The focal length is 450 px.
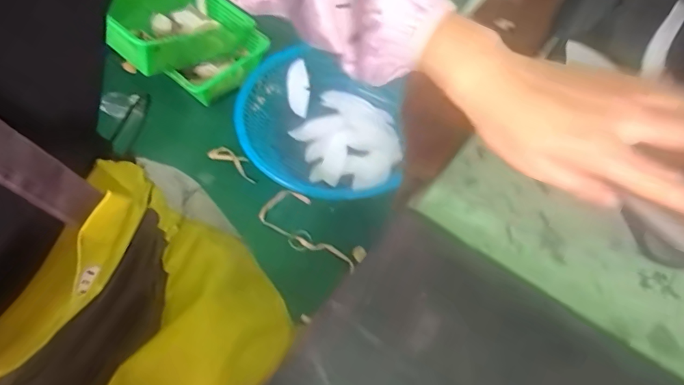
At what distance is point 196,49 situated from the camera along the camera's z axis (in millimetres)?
1303

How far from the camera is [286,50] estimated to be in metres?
1.39

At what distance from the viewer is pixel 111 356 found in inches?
15.29

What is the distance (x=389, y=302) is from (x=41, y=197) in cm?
21.6

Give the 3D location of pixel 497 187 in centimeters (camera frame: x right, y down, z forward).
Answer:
(13.8, -0.4, 39.8)

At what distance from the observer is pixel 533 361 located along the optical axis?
29.4cm

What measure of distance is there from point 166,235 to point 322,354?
228 mm

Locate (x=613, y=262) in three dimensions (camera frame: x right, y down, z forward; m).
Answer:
(0.219, 0.056, 0.364)

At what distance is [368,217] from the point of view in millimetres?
1191

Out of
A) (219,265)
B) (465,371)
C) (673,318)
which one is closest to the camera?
(465,371)

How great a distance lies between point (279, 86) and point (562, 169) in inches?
46.88

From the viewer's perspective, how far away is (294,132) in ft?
4.38

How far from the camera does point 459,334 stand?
30.6 centimetres

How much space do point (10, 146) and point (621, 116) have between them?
0.32 meters

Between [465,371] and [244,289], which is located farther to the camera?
[244,289]

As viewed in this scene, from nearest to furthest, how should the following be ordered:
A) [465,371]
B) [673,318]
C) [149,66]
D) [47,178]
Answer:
[47,178]
[465,371]
[673,318]
[149,66]

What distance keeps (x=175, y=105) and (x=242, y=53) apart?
26.2 cm

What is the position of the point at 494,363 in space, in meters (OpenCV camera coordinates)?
(0.100, 0.112, 0.296)

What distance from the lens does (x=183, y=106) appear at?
1.34 m

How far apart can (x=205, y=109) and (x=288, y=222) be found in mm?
445

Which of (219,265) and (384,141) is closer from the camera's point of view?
(219,265)

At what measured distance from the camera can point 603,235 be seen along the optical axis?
1.227 feet

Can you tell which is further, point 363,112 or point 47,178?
point 363,112
